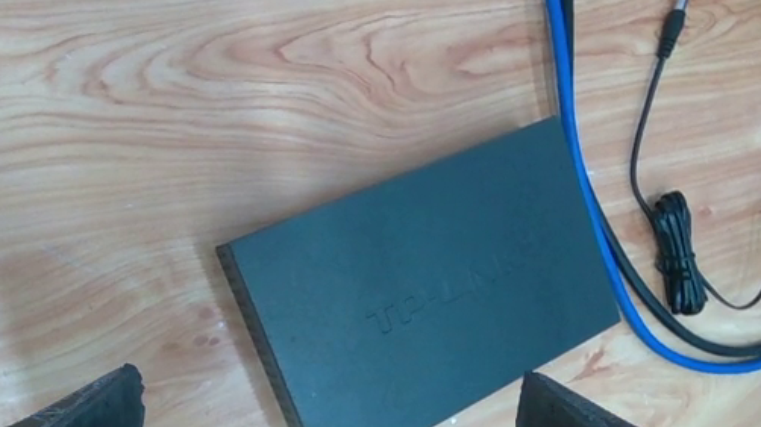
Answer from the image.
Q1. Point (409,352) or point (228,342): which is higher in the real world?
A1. It's point (409,352).

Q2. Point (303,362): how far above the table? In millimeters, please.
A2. Its height is 25 mm.

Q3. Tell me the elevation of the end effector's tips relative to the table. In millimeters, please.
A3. I'd estimate 117 mm.

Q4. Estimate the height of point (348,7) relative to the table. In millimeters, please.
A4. Its height is 0 mm.

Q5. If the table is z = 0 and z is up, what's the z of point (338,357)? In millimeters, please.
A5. It's 25 mm up.

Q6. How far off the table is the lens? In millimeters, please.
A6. The camera is at 256 mm.

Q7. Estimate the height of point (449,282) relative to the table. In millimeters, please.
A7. It's 25 mm up.

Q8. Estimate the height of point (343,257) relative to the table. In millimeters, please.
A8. Its height is 25 mm.

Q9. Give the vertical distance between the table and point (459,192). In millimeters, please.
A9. It's 25 mm up.

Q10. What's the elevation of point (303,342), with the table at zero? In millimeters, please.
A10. Its height is 25 mm.

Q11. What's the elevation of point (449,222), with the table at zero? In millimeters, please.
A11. It's 25 mm up.

